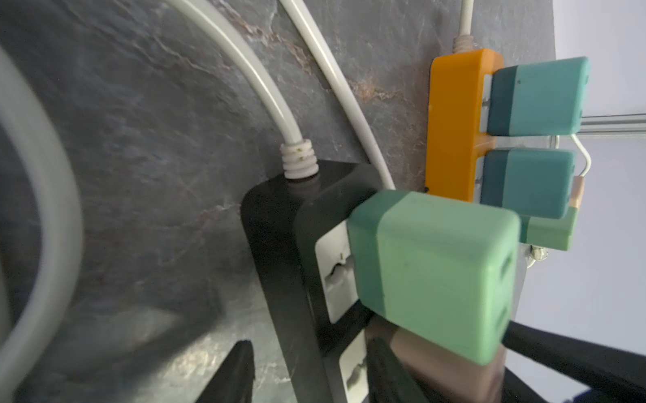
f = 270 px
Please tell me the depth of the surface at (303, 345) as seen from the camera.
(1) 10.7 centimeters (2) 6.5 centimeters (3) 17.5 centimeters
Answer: 1
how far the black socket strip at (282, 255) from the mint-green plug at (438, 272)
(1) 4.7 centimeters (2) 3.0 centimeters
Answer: 1
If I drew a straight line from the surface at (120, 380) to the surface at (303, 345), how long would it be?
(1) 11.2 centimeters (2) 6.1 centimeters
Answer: 2
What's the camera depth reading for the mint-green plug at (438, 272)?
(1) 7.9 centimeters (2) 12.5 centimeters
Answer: 1
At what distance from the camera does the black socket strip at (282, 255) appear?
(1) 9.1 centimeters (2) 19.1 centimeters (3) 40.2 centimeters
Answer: 1
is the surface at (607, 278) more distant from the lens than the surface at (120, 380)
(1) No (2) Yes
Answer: 2
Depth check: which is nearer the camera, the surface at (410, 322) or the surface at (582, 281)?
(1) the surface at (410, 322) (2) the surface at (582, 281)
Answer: 1
